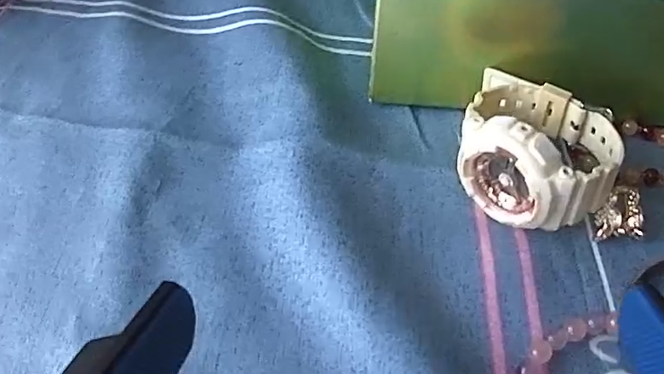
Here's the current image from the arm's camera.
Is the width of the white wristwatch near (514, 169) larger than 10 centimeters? nope
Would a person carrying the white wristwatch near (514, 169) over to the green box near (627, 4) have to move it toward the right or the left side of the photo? right
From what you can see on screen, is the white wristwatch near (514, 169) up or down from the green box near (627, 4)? down
